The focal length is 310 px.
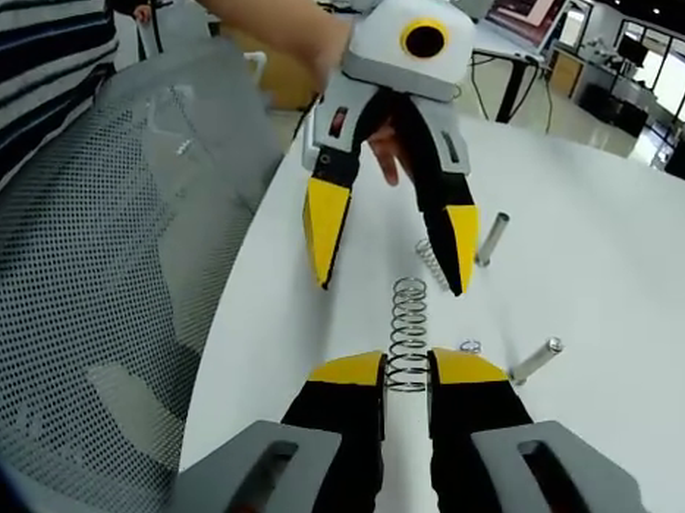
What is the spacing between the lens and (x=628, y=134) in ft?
10.003

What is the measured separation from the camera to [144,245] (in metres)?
0.223

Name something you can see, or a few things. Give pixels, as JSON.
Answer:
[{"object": "mesh chair", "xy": [77, 298]}]

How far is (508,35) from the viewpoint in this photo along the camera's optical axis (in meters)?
0.495

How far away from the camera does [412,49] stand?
0.465ft

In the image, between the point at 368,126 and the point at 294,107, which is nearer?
the point at 368,126

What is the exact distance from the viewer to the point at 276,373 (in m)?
0.200

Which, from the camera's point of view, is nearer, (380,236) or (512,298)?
(512,298)

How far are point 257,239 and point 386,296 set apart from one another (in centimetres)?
12.8

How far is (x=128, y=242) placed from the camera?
20.9cm

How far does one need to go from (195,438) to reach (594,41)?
245.23 inches

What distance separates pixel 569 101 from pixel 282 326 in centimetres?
540.0

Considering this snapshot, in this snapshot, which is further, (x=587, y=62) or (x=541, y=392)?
(x=587, y=62)

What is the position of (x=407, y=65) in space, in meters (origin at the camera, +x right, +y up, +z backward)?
(0.034, 0.110, -0.152)

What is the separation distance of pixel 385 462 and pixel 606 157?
727 millimetres

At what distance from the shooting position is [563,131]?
254.8cm

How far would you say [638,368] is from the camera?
0.588ft

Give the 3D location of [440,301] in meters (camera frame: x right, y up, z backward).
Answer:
(0.079, -0.038, -0.244)
